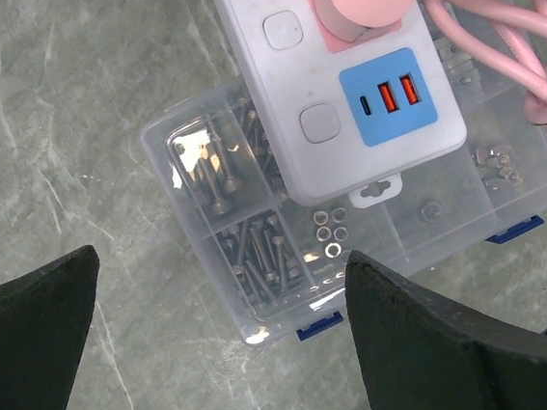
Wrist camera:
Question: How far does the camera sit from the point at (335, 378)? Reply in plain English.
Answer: The point at (335, 378) appears at a camera distance of 0.276m.

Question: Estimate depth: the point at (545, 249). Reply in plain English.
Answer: Measured from the camera, the point at (545, 249) is 0.280m away.

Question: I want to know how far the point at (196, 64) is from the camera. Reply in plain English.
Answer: The depth of the point at (196, 64) is 0.249m.

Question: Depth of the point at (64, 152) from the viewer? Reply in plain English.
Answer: The distance between the lens and the point at (64, 152) is 0.247m.

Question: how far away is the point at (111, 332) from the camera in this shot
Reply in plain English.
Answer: The point at (111, 332) has a depth from the camera of 0.260m.

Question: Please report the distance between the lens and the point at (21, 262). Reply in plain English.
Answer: The depth of the point at (21, 262) is 0.251m.

